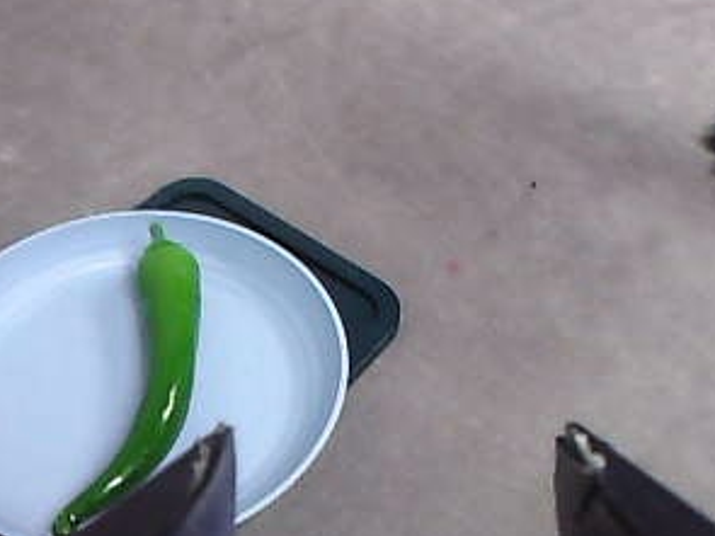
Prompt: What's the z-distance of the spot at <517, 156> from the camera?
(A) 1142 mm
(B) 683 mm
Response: B

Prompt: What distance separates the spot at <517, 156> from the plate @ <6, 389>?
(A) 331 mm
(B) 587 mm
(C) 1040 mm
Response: A

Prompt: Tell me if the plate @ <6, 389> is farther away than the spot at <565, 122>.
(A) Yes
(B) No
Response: B

